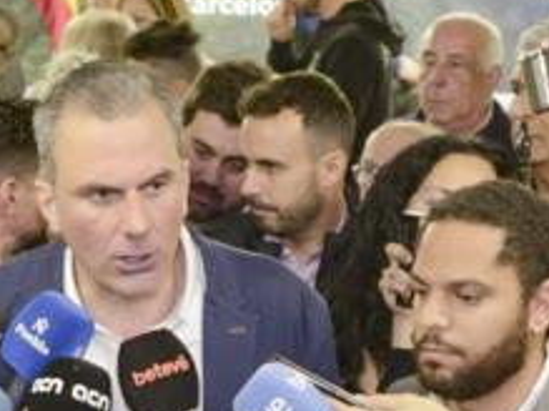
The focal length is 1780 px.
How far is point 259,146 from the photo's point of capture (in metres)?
3.73

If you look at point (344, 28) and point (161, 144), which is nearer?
point (161, 144)

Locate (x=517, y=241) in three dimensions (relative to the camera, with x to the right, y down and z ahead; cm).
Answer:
(35, 5, 259)

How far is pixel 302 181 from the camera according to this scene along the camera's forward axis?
369 cm

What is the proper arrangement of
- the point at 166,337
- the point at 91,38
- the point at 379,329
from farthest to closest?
the point at 91,38 > the point at 379,329 > the point at 166,337

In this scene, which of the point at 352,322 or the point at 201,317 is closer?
the point at 201,317

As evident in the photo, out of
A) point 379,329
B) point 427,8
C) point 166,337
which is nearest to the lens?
point 166,337

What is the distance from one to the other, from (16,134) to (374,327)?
77cm

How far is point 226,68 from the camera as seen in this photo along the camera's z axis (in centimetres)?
448

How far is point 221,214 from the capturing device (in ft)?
13.8

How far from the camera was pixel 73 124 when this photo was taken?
250 centimetres

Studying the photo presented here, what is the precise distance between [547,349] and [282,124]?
4.04 ft

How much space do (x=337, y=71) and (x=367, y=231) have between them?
298cm

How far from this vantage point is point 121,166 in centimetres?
245

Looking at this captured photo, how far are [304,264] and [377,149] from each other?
52cm

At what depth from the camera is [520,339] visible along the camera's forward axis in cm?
255

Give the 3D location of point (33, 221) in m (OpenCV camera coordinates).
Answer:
(-0.46, 0.03, 3.36)

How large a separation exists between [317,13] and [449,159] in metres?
3.58

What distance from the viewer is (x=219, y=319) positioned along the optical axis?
2.56 metres

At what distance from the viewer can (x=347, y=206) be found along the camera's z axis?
4.13m

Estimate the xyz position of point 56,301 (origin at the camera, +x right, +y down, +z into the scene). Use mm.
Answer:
(-261, 116, 2121)

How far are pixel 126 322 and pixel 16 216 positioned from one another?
32.5 inches
